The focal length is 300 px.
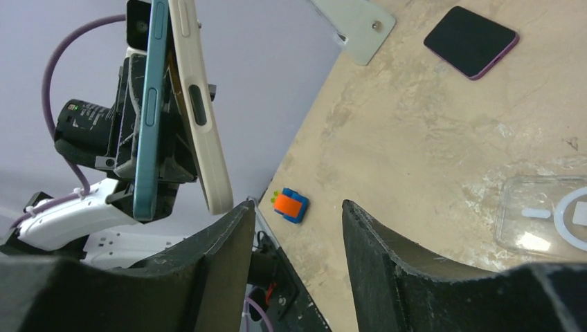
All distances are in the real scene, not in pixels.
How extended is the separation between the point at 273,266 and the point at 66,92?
2.039ft

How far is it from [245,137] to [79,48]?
42.1 cm

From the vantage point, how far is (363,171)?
0.514 m

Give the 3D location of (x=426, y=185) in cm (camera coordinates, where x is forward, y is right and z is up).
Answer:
(39.8, 16.9, -2.1)

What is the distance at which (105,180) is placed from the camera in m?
0.392

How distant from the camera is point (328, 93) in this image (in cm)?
72.2

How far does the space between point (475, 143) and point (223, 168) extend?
335 mm

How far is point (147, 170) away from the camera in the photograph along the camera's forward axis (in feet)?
0.434

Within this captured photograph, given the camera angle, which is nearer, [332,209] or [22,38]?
[332,209]

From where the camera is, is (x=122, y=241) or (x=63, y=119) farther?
(x=122, y=241)

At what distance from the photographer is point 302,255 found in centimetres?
56.6

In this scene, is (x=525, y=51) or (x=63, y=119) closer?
(x=63, y=119)

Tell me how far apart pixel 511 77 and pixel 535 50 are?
0.037 metres

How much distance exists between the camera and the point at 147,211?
13.4 centimetres

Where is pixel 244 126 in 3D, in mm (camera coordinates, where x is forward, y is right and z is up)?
(809, -148, 118)

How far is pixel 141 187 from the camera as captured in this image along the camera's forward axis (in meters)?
0.132

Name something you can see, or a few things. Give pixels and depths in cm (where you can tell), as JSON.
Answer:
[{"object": "phone", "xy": [149, 104], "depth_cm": 13.4}, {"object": "white ring", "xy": [561, 214]}, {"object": "case", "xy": [201, 104], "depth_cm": 14.0}]

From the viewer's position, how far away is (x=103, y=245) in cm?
48.3
